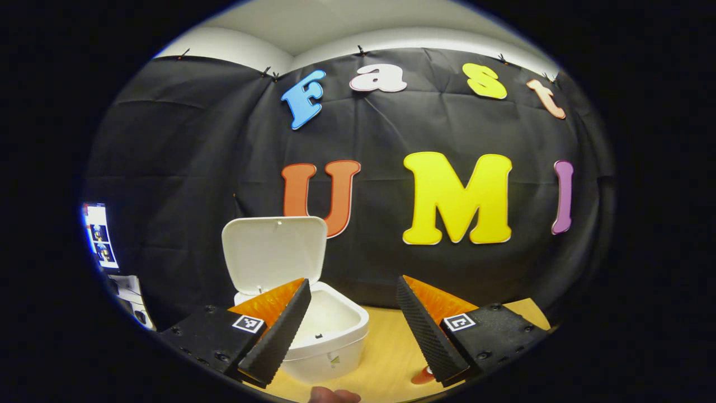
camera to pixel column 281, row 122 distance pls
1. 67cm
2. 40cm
1
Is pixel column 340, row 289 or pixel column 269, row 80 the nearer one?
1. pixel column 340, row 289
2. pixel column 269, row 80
1
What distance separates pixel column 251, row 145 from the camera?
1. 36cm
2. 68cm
2
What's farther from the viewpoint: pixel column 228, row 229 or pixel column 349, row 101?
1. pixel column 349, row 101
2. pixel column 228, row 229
1
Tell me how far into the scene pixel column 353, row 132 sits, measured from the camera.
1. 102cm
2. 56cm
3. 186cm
2
